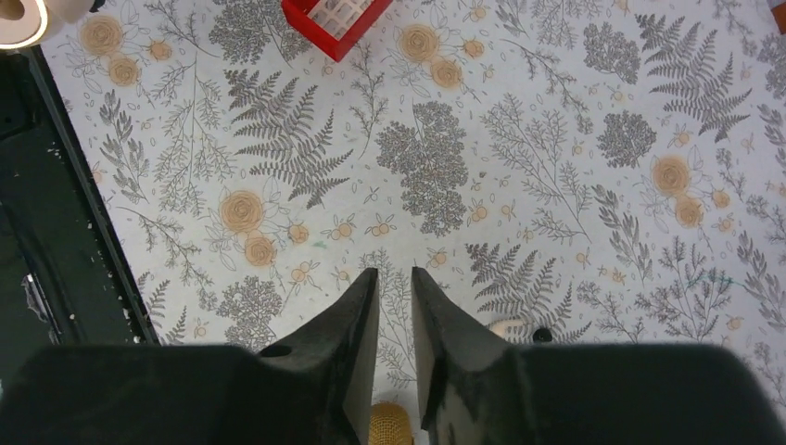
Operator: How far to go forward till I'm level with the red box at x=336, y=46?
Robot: About 27.7 centimeters.
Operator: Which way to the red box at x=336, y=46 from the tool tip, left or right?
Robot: Left.
